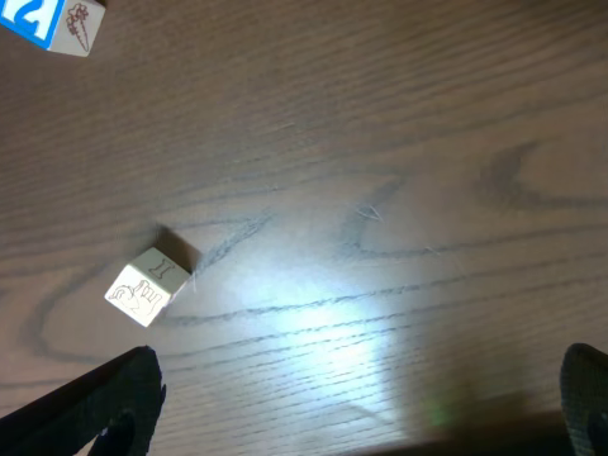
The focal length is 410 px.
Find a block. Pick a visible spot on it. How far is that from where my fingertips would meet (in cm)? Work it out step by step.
Where the fingertips would meet: pixel (354, 377), depth ≈ 9.5 cm
Block: pixel (151, 279), depth ≈ 23.7 cm
Ahead = object depth - fingertip depth = 23.7 - 9.5 = 14.2 cm
Right of the fingertips ≈ -11.7 cm
Down from the fingertips ≈ -0.4 cm
Straight-line distance = √(ahead² + right² + down²) = √(14.2² + (-11.7)² + (-0.4)²) = 18.4 cm
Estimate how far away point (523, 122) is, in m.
0.229
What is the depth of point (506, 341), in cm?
26.8
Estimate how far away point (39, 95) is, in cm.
23.8
